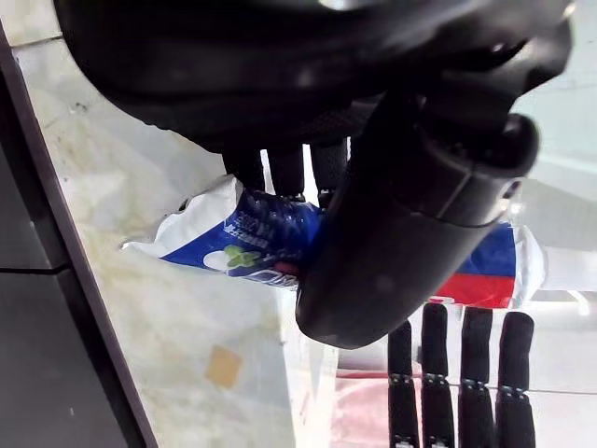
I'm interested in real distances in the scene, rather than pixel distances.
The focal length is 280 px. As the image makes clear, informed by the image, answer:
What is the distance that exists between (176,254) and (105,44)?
0.06 metres

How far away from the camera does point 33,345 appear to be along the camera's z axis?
24.8cm

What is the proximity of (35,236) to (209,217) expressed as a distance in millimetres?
212

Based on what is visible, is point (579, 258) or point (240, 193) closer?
point (240, 193)

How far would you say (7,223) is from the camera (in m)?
0.21

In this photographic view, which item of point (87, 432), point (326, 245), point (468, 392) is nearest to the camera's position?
point (326, 245)

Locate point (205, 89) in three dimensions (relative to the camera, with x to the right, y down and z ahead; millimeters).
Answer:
(-18, -25, 48)

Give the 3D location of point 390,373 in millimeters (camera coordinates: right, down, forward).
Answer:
(50, 88, 182)

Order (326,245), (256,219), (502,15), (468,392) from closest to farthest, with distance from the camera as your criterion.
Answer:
(502,15), (326,245), (256,219), (468,392)

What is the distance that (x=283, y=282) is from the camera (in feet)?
0.33

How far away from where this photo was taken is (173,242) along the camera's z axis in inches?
3.52

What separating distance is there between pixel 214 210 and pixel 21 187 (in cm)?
20.8

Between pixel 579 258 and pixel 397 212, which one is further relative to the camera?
pixel 579 258

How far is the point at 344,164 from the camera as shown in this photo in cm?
10.6

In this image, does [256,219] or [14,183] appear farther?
[14,183]

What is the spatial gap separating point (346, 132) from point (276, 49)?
0.096 ft

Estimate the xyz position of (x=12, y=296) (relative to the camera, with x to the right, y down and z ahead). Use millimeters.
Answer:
(-253, 50, 234)

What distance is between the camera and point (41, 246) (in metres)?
0.21

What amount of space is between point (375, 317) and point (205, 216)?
0.06 meters

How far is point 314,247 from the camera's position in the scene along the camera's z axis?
75mm

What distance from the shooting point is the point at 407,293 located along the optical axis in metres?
0.06

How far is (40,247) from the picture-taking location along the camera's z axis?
210 mm
